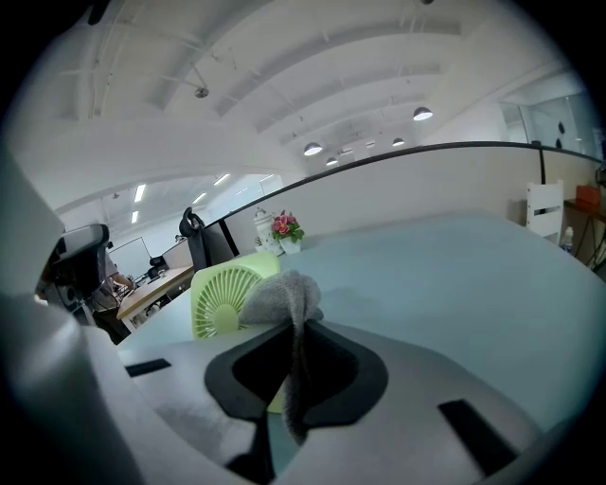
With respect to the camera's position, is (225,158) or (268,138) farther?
(268,138)

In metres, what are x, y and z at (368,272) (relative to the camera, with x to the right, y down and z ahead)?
(0.133, 0.054, 0.276)

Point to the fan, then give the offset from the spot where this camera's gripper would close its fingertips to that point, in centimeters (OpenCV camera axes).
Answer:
(226,296), offset (-7.8, 0.2, 3.5)

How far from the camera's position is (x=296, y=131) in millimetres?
3979

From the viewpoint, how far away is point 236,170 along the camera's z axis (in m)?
3.06

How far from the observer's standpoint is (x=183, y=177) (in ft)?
6.70

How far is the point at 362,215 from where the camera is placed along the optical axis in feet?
1.76

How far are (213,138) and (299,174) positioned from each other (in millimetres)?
3883

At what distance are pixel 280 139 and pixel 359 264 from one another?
544.2 cm

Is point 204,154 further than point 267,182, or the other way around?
point 267,182

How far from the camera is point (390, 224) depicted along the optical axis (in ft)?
1.55

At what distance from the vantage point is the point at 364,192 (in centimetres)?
49.8

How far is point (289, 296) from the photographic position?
0.334ft

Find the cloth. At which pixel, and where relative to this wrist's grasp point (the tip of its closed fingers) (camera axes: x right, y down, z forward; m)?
(284,301), offset (-0.008, -0.011, -0.004)

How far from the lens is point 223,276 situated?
148mm

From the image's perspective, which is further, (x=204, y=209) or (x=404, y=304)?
(x=204, y=209)

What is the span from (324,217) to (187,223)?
2.733 ft

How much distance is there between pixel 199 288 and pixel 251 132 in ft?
15.62

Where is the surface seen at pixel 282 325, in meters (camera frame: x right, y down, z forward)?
(-0.015, 0.055, 0.090)
